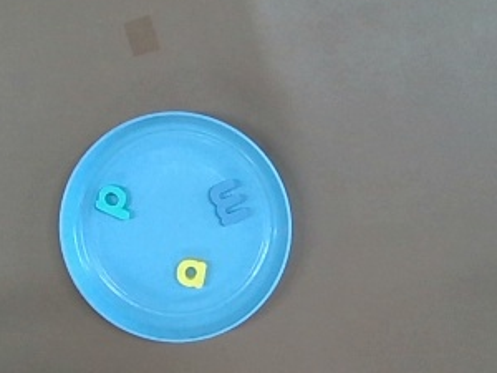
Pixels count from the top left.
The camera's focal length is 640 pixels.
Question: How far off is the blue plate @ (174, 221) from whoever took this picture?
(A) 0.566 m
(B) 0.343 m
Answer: A

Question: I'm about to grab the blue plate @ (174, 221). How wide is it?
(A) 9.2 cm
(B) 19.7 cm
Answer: B

